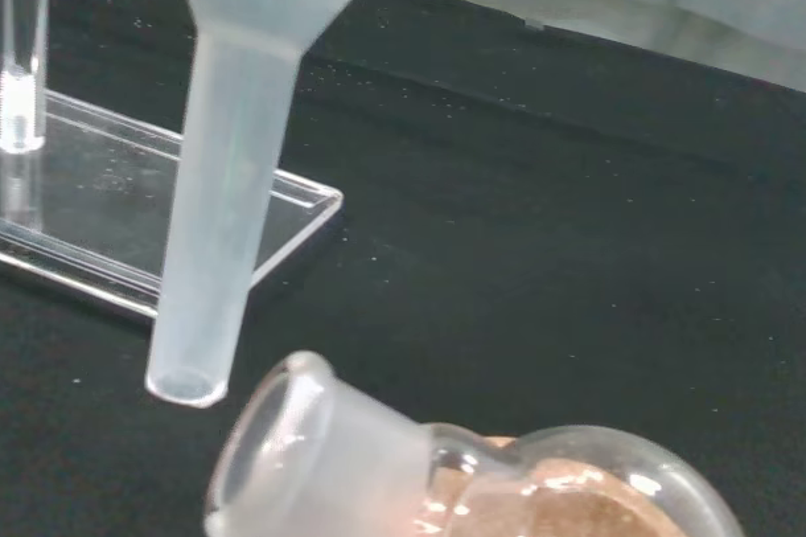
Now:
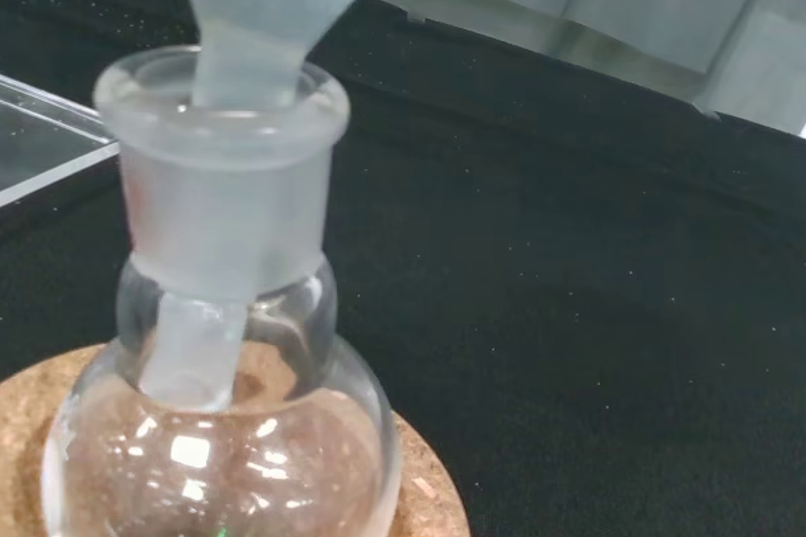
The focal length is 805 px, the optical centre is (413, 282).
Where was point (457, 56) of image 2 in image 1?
[582, 64]
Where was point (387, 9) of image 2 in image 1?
[503, 18]
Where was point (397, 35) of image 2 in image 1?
[520, 47]
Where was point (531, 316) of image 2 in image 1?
[740, 366]
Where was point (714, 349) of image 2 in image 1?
out of view
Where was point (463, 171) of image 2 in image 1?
[626, 200]
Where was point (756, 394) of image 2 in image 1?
out of view
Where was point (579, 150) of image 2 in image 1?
[728, 162]
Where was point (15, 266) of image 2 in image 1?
[276, 349]
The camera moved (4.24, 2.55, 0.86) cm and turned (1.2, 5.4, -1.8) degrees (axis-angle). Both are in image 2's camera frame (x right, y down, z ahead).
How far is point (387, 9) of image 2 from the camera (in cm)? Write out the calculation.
Same point in image 1: (503, 18)
Lens distortion: small
Without the rotation = (503, 18) rotated by (-1.2, -5.4, 1.8) degrees = (434, 40)
Parallax in x = 434 − 387 = 47 px
Pixels from centre = 434 − 413 = 21 px
Depth = (focal length × move right − pixels from centre × move ahead) ÷ parallax = (805 × 4.24 − 21 × 0.86) ÷ 47 = (3413.2 − 18.06) ÷ 47 = 3395.14 ÷ 47 = 72.2 cm
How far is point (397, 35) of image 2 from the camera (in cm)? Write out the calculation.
Same point in image 1: (520, 47)
Lens distortion: small
Without the rotation = (520, 47) rotated by (-1.2, -5.4, 1.8) degrees = (450, 69)
Parallax in x = 450 − 397 = 53 px
Pixels from centre = 450 − 413 = 37 px
Depth = (focal length × move right − pixels from centre × move ahead) ÷ parallax = (805 × 4.24 − 37 × 0.86) ÷ 53 = (3413.2 − 31.82) ÷ 53 = 3381.38 ÷ 53 = 63.8 cm
